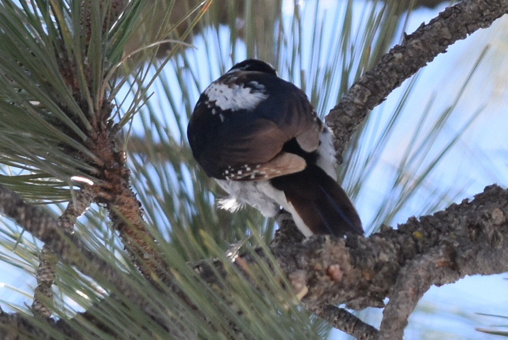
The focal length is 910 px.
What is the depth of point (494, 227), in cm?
46.5
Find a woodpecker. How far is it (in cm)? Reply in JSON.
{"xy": [271, 150], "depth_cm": 61.5}
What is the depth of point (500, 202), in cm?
47.5
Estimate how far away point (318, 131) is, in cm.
62.4
